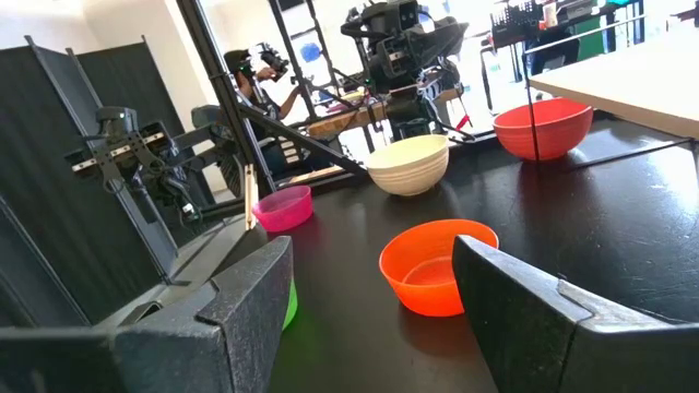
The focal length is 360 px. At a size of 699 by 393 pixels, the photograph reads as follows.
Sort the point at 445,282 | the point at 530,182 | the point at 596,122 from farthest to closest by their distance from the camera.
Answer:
1. the point at 596,122
2. the point at 530,182
3. the point at 445,282

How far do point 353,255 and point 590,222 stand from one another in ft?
0.974

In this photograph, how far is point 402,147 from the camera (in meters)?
0.721

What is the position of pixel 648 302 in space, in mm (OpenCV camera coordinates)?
(237, 84, 279)

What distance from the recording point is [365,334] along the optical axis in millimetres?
357

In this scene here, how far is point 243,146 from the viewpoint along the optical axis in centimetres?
76.7

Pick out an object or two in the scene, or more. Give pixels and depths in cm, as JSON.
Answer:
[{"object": "orange-red bowl", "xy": [438, 265], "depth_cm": 41.8}]

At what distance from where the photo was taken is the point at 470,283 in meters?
0.094

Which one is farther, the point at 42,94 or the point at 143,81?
the point at 143,81

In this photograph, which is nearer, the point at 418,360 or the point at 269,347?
the point at 269,347

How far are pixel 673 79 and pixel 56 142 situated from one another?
268.4 centimetres

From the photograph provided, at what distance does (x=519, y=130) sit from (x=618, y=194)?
178 millimetres

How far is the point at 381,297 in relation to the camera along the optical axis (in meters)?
0.405

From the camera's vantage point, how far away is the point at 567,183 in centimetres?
50.2

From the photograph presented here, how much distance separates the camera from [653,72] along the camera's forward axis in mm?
311

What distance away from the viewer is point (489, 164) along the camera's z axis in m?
0.667

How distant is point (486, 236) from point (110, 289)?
2.667 meters

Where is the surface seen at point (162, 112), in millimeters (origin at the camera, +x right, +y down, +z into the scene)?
(-1410, -637, 2664)
